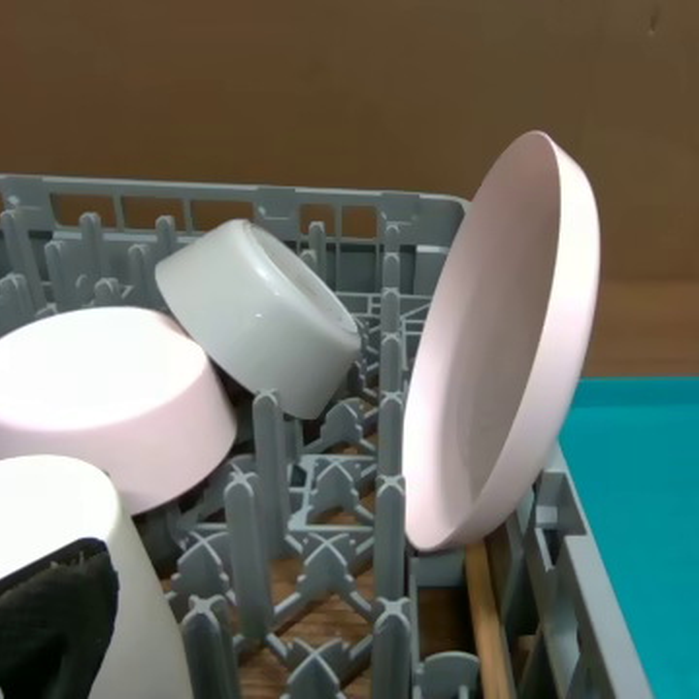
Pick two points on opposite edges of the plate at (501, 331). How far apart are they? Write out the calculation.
Real span ≈ 15.2 cm
Edge pixels: (447, 546), (559, 145)
Span in pixels = √((559 − 447)² + (546 − 145)²) = 416 px
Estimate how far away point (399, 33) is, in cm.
51.0
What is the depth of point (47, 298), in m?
0.464
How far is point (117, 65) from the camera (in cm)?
51.1
